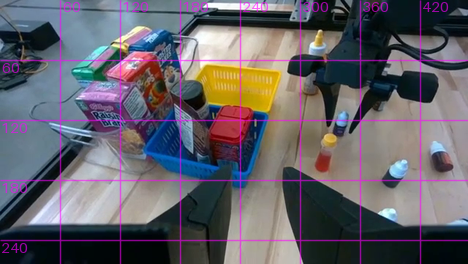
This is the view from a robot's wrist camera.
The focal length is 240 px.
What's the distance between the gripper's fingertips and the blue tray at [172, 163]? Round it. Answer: approximately 24 centimetres
